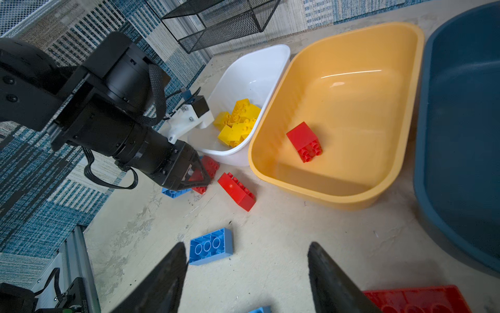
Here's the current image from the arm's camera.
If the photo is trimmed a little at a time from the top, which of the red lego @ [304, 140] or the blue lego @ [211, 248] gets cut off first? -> the red lego
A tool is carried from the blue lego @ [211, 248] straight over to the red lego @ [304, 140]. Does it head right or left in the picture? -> right
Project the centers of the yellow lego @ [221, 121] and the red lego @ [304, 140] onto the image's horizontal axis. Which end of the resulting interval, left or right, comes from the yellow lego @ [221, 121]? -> left
